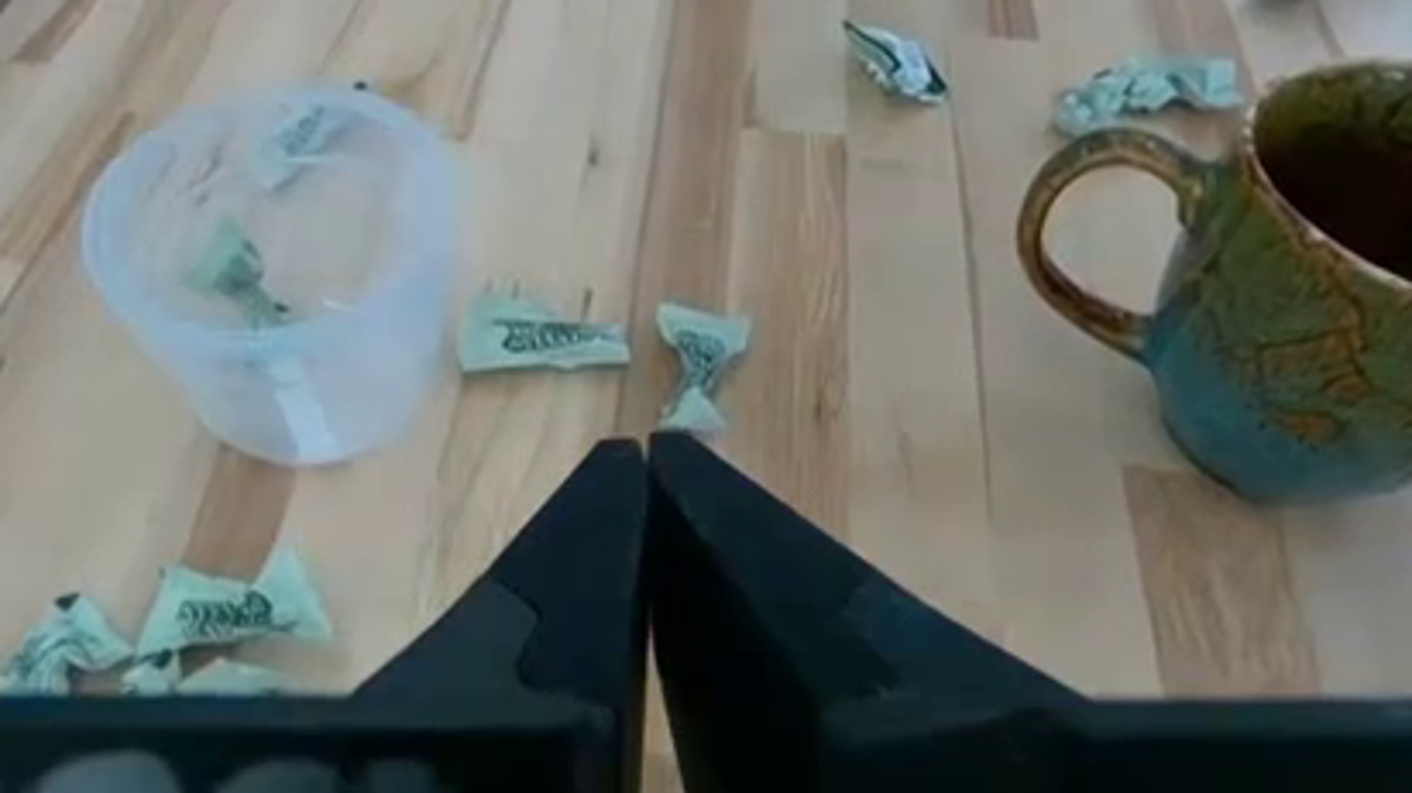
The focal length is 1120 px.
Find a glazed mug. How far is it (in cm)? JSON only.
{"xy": [1358, 327], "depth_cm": 27.2}
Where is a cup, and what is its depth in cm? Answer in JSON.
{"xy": [307, 176], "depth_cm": 37.1}
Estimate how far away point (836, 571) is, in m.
0.07
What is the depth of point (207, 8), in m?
0.52
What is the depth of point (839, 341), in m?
0.39
